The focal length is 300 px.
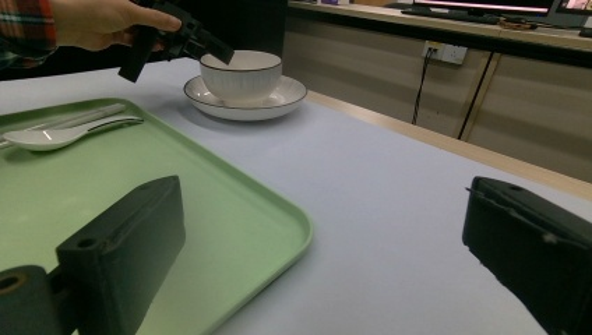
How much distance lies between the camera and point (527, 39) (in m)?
1.11

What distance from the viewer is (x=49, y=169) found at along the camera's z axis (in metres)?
0.29

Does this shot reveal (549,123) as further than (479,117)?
No

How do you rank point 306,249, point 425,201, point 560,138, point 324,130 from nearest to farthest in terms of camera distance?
point 306,249, point 425,201, point 324,130, point 560,138

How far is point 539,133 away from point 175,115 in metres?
1.45

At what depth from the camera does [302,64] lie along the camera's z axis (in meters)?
1.87

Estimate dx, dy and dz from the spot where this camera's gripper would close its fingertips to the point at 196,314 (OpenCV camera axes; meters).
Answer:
(-0.068, 0.082, 0.068)

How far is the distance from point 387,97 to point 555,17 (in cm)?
72.9

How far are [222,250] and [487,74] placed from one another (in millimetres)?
1455

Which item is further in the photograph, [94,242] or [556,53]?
[556,53]

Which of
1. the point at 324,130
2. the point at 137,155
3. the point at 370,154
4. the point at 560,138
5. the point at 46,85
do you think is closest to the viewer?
the point at 137,155

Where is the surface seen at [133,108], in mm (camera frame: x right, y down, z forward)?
(-216, -79, 403)

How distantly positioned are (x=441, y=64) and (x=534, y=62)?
0.34 m

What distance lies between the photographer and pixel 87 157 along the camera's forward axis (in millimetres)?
309

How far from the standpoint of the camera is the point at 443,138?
0.47 meters

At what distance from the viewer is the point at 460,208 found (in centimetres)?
28.8

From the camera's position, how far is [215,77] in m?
0.38

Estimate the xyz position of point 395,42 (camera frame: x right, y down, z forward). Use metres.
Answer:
(0.488, -0.606, 1.472)

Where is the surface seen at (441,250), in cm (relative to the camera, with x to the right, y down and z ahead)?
(11.6, 6.6, 24.0)

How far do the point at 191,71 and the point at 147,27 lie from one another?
210 mm

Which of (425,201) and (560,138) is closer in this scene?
(425,201)

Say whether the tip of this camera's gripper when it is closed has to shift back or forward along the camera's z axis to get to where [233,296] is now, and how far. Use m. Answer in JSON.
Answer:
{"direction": "forward", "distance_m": 0.079}

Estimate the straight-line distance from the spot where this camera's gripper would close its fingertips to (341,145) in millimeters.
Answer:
273

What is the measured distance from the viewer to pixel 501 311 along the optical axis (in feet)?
0.65

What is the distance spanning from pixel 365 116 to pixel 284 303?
397 mm

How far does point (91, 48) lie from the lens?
1.186ft

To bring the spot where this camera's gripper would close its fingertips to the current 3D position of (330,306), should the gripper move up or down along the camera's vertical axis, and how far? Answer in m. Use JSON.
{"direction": "down", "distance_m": 0.083}
